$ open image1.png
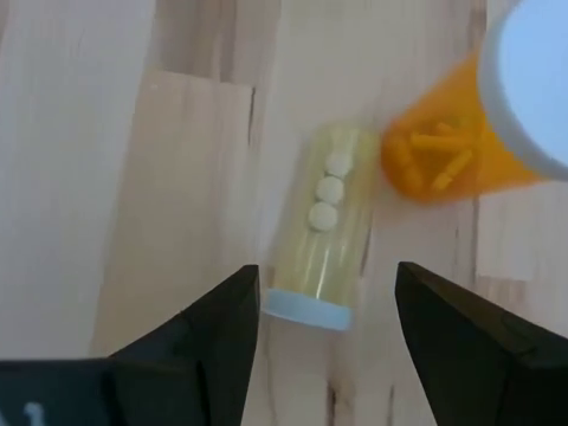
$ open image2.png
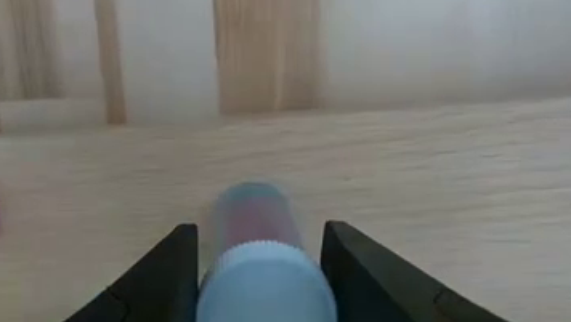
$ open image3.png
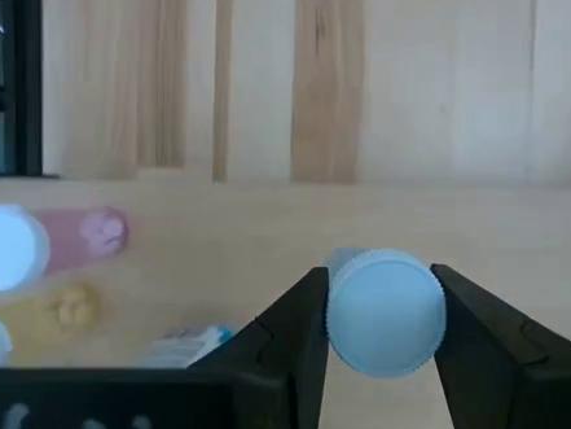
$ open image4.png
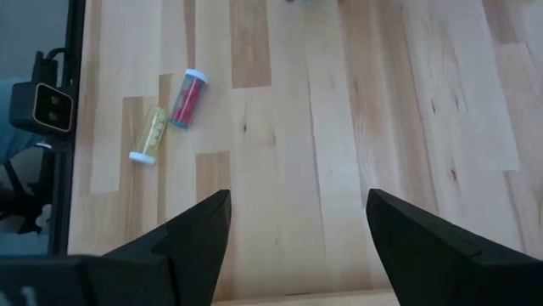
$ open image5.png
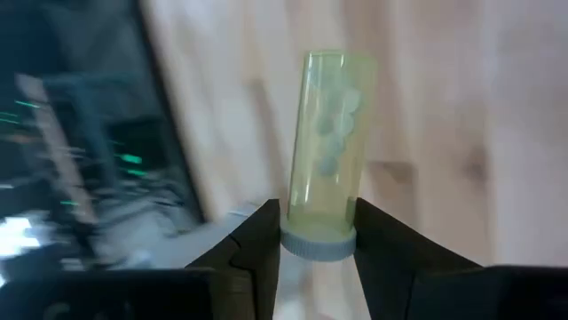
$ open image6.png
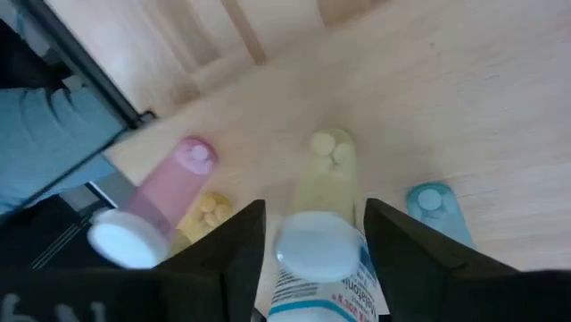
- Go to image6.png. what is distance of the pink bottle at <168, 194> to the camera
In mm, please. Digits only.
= 122
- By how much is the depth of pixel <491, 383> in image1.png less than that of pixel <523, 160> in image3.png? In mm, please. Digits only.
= 159
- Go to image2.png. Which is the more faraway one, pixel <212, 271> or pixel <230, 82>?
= pixel <230, 82>
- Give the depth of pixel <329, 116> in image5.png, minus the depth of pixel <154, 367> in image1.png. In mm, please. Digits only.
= 44
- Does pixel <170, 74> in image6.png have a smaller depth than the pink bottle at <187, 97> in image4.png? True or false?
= True.
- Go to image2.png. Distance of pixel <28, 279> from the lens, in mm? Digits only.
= 156
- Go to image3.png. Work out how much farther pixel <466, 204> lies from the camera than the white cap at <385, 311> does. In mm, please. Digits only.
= 97
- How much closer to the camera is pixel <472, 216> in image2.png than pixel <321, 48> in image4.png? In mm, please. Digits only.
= 173
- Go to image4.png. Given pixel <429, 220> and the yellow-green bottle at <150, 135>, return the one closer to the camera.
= pixel <429, 220>
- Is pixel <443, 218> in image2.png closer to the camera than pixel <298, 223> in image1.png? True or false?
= False.
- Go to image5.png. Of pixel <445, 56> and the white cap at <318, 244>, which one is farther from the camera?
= pixel <445, 56>
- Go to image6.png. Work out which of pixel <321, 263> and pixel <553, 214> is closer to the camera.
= pixel <321, 263>
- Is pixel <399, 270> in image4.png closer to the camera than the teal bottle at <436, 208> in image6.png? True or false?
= True.
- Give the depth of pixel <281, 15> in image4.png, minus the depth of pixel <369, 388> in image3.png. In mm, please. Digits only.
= 148
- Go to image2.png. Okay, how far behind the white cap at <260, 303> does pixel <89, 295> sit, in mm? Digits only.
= 62
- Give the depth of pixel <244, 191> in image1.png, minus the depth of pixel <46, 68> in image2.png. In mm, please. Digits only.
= -55
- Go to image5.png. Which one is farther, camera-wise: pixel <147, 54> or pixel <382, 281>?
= pixel <147, 54>
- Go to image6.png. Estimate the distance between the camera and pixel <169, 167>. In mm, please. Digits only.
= 134
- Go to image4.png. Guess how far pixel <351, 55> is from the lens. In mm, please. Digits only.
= 325
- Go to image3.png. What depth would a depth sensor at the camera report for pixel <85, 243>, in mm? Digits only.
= 178
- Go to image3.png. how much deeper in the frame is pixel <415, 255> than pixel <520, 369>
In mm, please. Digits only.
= 129
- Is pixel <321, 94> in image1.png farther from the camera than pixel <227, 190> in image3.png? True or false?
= False.
